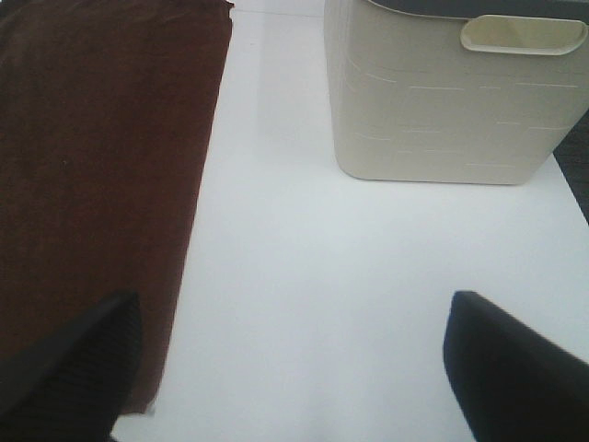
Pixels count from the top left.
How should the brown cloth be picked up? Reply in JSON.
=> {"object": "brown cloth", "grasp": "pinch near an edge or corner", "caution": "lift slowly so it does not drag or bunch up"}
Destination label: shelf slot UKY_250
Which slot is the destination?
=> Shelf slot UKY_250
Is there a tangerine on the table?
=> No, there is no tangerine in view.
How far is it from pixel (184, 350) over to the bin @ (442, 102)?
=> 29.1 cm
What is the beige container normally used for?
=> It is normally used for holding or storing things.
